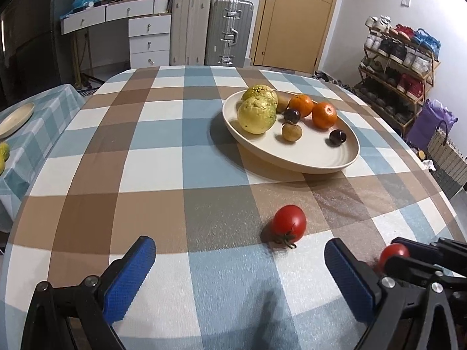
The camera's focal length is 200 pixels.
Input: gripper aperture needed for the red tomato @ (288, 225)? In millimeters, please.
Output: 28
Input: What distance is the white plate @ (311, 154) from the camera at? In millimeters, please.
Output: 253
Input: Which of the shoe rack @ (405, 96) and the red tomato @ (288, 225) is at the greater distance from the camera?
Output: shoe rack
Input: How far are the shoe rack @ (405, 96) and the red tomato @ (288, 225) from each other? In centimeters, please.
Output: 165.7
